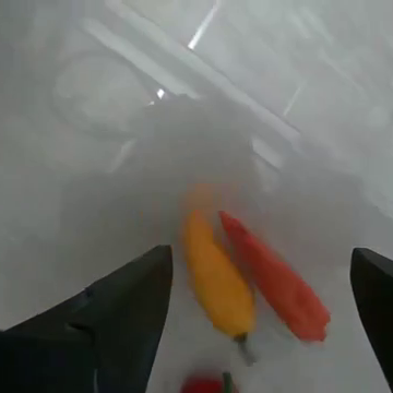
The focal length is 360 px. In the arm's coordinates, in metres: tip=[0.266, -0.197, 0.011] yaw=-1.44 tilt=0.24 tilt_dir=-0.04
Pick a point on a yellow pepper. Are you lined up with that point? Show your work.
Yellow pepper: at (213, 281)
Where the gripper would land: (260, 249)
Gap right in the picture ~ -0.015 m
Gap up in the picture ~ -0.008 m
Picture right, in the arm's axes = (cos(yaw), sin(yaw)) = (cos(-1.44), sin(-1.44)) = (0.130, -0.991)
Picture up, in the arm's axes = (-sin(yaw), cos(yaw)) = (0.991, 0.130)
Move = gap right * picture right + gap up * picture up = -0.015 * (0.130, -0.991) + (-0.008) * (0.991, 0.130) = (-0.010, 0.014) m
New position = tip + move = (0.266, -0.197) + (-0.010, 0.014) = (0.256, -0.183) m
Distance to move = sqrt((-0.010)**2 + 0.014**2) = 0.017 m
Lined up (within 0.02 m)? 0.017 < 0.02, so yes
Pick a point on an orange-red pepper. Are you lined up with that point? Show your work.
Orange-red pepper: at (279, 294)
Where the gripper would land: (260, 249)
Gap right in the picture ~ 0.007 m
Gap up in the picture ~ -0.015 m
Picture right, in the arm's axes = (cos(yaw), sin(yaw)) = (cos(-1.44), sin(-1.44)) = (0.130, -0.991)
Picture up, in the arm's axes = (-sin(yaw), cos(yaw)) = (0.991, 0.130)
Move = gap right * picture right + gap up * picture up = 0.007 * (0.130, -0.991) + (-0.015) * (0.991, 0.130) = (-0.014, -0.009) m
New position = tip + move = (0.266, -0.197) + (-0.014, -0.009) = (0.252, -0.206) m
Distance to move = sqrt((-0.014)**2 + (-0.009)**2) = 0.017 m
Lined up (within 0.02 m)? 0.017 < 0.02, so yes
